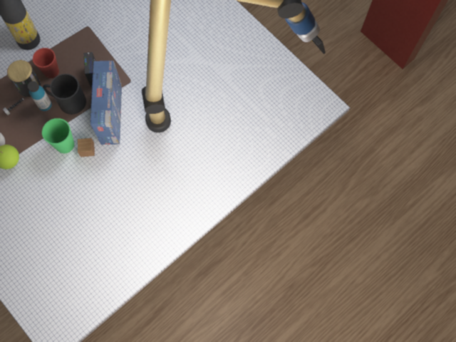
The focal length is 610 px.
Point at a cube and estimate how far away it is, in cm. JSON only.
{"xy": [85, 147], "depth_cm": 182.8}
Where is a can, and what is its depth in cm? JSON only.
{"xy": [22, 76], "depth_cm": 182.9}
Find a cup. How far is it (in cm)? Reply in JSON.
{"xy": [58, 135], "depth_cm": 186.1}
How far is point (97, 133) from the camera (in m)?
1.792
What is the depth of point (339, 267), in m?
2.598
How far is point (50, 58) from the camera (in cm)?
192.7
